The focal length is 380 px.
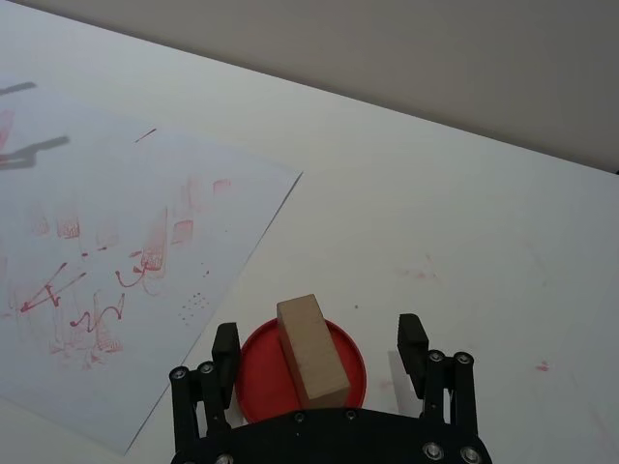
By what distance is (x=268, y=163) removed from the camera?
0.935 feet

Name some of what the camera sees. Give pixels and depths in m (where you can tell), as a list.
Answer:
- white table (464, 213): 0.272 m
- stamp (311, 350)

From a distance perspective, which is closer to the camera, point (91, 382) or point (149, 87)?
point (91, 382)

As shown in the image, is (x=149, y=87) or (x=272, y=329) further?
(x=149, y=87)

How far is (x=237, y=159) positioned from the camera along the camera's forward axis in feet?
0.935

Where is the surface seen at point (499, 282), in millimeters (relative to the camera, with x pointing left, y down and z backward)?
(-122, 33, -245)

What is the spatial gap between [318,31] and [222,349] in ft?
0.932

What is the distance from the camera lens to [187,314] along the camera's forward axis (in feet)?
0.724

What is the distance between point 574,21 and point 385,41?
13.2cm

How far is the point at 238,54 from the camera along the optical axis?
371 mm

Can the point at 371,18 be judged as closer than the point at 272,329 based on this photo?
No

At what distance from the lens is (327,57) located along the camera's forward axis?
0.342m

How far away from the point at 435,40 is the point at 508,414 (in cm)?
26.9

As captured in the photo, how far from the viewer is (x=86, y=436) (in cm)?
18.6

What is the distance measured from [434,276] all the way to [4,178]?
299mm

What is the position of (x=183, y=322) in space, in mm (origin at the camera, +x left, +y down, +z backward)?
(74, 52, -218)

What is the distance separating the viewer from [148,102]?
1.028ft

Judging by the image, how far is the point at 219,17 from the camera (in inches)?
13.85
